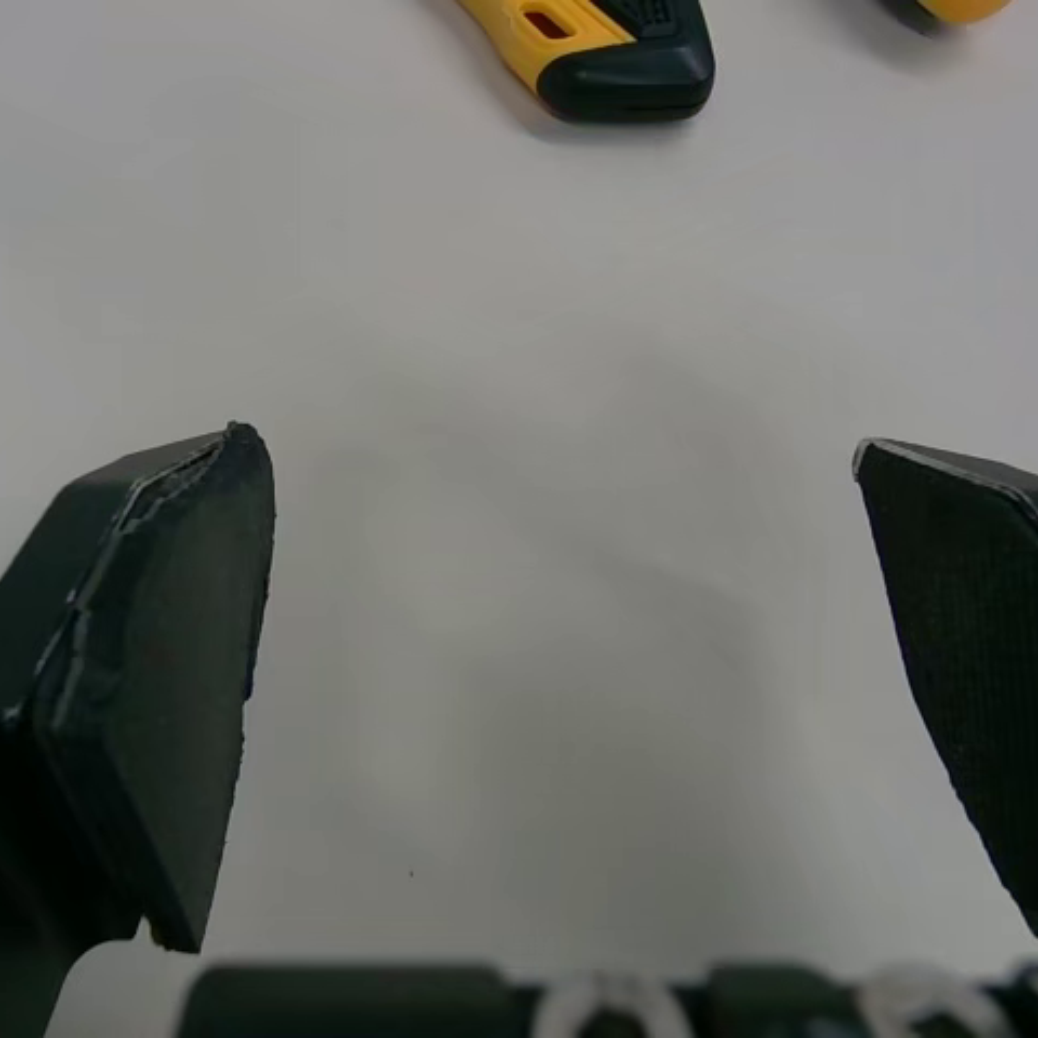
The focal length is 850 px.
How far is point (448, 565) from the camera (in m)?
0.123
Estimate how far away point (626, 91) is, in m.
0.168
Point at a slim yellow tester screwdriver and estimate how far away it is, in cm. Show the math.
Pixel: (600, 59)
Opposite edges: (504, 60), (712, 60)
Size in the image = 712 - 504 = 208 px
Actual size: about 4.2 cm
Distance from the camera = focal length * actual size / size in the image = 850 * 4.2 / 208 = 17.2 cm
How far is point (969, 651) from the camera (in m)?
0.075
